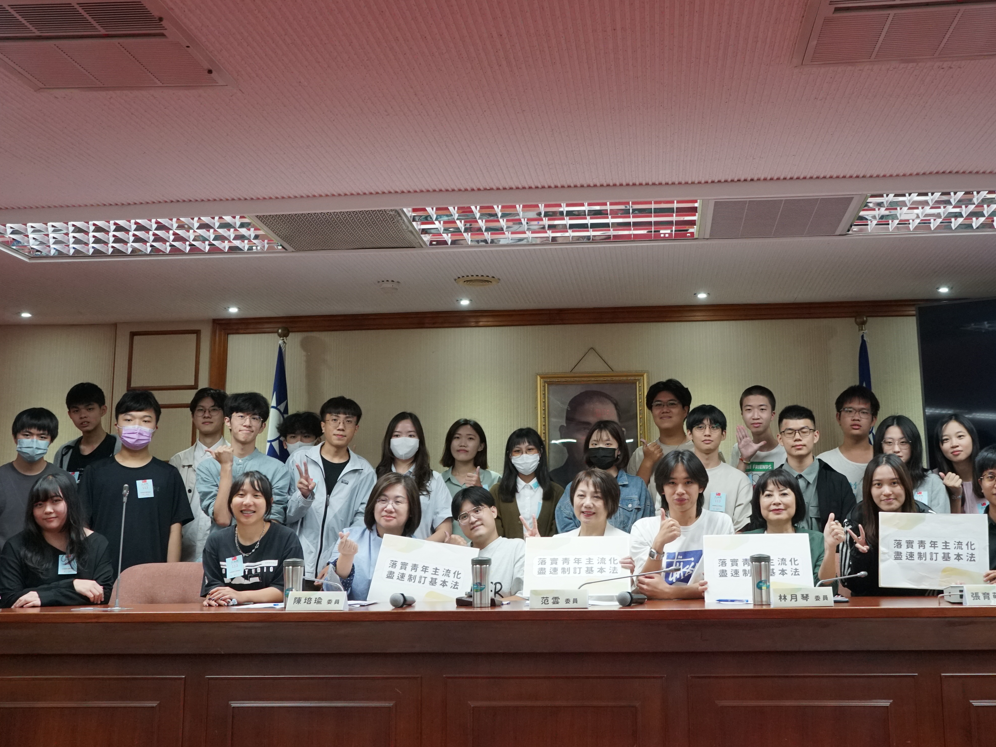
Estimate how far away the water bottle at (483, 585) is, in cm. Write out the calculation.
Edges: (479, 556), (482, 607)
Actual size across the view ≈ 19.3 cm
Apparent size = sqrt((482 - 479)^2 + (607 - 556)^2) = 51 px
Focal length ≈ 1140 px
Depth = focal length * actual size / apparent size = 1140 * 19.3 / 51 = 431.4 cm
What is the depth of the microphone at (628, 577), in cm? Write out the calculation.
Edges: (584, 582), (657, 574)
Actual size across the view ≈ 27.3 cm
Apparent size = sqrt((657 - 584)^2 + (582 - 574)^2) = 73 px
Depth = focal length * actual size / apparent size = 1140 * 27.3 / 73 = 426.3 cm
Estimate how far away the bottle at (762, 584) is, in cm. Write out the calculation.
Edges: (760, 553), (761, 608)
Actual size across the view ≈ 20.4 cm
Apparent size = sqrt((761 - 760)^2 + (608 - 553)^2) = 55 px
Depth = focal length * actual size / apparent size = 1140 * 20.4 / 55 = 422.8 cm
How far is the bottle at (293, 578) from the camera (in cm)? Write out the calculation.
Edges: (293, 558), (293, 593)
Actual size across the view ≈ 13.5 cm
Apparent size = 593 - 558 = 35 px
Depth = focal length * actual size / apparent size = 1140 * 13.5 / 35 = 439.7 cm
